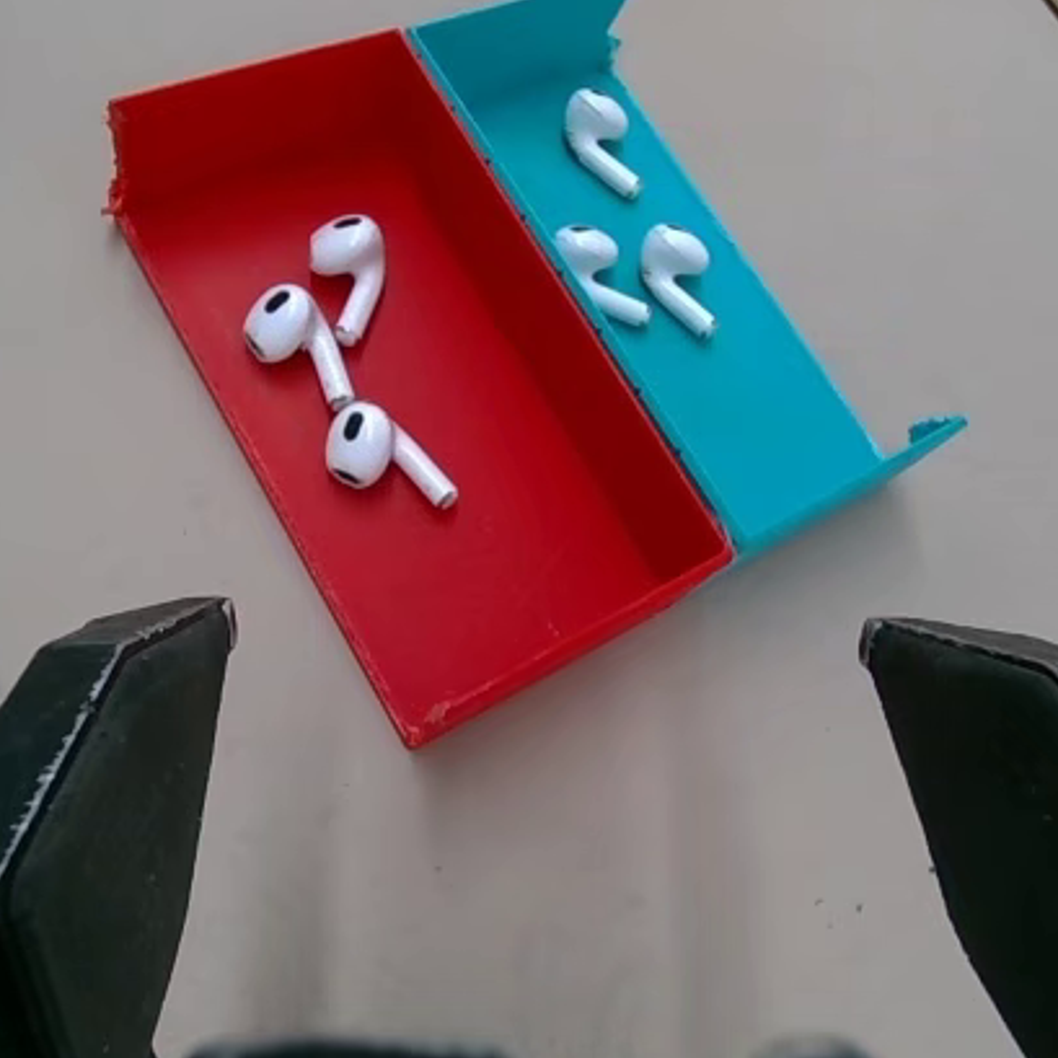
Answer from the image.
What would you say the width of the shallow red plastic tray at (578, 531) is, in mm? Number only.
78
what is distance of the shallow red plastic tray at (578, 531) to the camera
Measure in mm. Number only.
232
Compute the norm of the vector from the earbud at (366, 441) to the shallow red plastic tray at (578, 531). Measure in mm. Number only.
52
